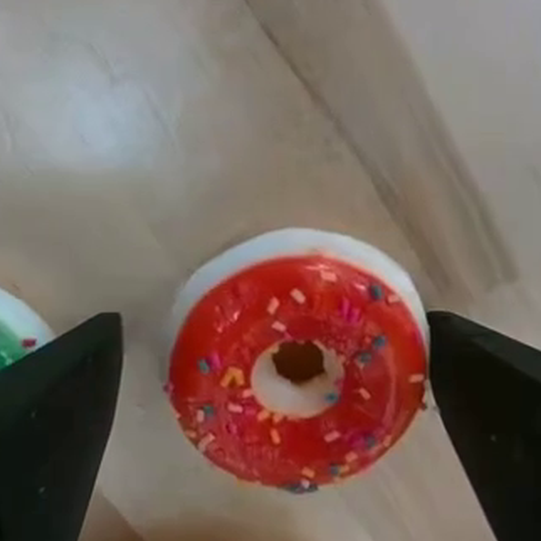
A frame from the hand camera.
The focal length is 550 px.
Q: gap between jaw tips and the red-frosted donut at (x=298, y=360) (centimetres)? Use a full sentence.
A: Measured from the fingertips, the red-frosted donut at (x=298, y=360) is 1.1 centimetres away.
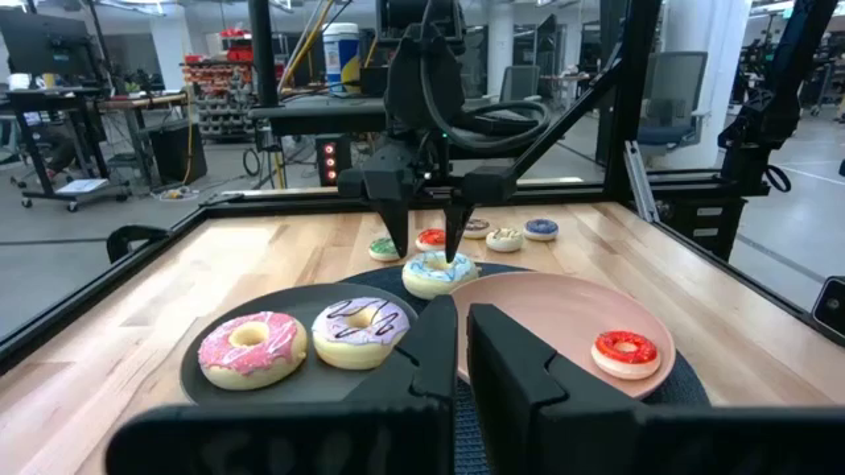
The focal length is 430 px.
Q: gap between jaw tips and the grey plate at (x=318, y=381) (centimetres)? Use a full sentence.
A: Measured from the fingertips, the grey plate at (x=318, y=381) is 26.6 centimetres away.
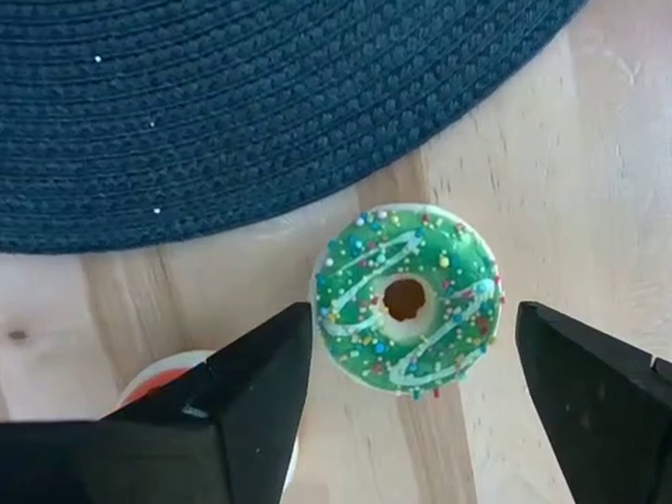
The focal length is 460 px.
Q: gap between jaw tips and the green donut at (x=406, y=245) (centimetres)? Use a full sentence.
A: Measured from the fingertips, the green donut at (x=406, y=245) is 2.1 centimetres away.
